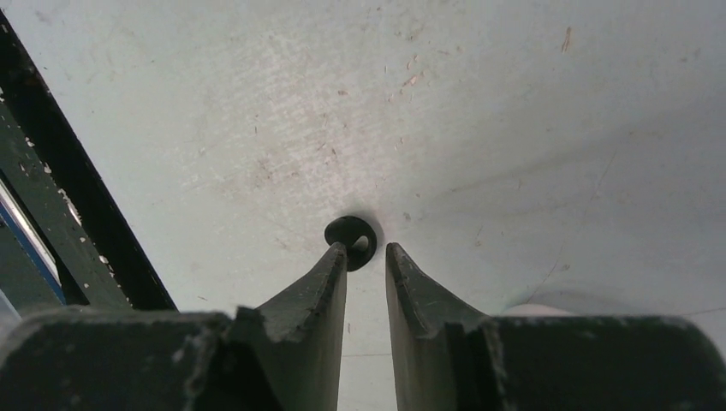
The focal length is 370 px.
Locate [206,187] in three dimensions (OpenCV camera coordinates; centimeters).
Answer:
(-8.4, -1.0, 19.3)

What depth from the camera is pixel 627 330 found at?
0.03 meters

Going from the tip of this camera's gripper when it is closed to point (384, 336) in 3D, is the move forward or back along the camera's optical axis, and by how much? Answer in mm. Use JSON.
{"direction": "forward", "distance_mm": 46}

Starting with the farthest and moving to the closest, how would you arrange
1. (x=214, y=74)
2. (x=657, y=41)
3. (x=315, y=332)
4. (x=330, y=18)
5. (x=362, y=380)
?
(x=362, y=380), (x=214, y=74), (x=330, y=18), (x=657, y=41), (x=315, y=332)

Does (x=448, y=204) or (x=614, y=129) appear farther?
(x=448, y=204)

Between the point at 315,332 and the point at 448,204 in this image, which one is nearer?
the point at 315,332

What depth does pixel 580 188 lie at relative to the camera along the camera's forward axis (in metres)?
0.14

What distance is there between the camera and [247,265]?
0.20 metres

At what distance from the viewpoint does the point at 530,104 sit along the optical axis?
0.14 m

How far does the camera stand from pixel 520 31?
128 mm

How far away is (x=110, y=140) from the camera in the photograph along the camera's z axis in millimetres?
200

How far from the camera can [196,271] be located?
21.9 centimetres

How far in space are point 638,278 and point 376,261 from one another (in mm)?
110

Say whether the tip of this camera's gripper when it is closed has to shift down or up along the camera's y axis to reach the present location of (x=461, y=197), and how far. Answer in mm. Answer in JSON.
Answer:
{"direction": "up", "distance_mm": 22}

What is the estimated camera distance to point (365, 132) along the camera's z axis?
158 millimetres

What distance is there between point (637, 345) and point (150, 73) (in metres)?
0.21

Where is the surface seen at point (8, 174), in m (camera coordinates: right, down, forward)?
(-0.227, -0.020, 0.232)

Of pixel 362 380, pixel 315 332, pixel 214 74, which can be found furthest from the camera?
pixel 362 380

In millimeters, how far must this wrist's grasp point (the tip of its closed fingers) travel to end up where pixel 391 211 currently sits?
27

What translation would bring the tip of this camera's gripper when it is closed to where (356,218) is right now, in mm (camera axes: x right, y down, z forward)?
(-4, -12, 24)

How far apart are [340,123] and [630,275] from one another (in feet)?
0.44

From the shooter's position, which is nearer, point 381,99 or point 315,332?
point 315,332

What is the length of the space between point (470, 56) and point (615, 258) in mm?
99

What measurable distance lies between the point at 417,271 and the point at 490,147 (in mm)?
66

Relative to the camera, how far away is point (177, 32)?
0.543 feet

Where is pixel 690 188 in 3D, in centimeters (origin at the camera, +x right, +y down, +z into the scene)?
(11.7, -0.6, 13.1)

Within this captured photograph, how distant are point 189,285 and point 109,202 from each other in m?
0.07
